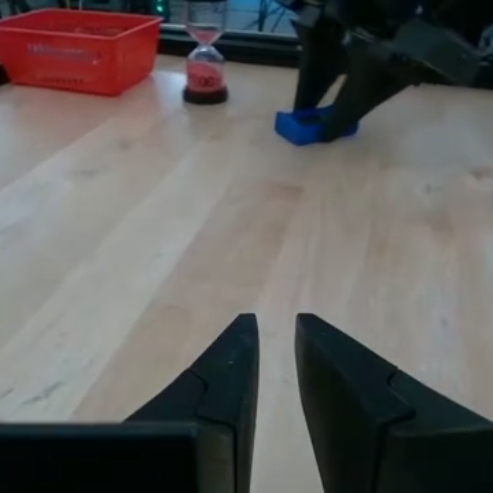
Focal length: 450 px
> xyz of the small black-ended hourglass relative to the camera, in inches, axes x forward, y left, z up.
16.6, 1.0, 5.9
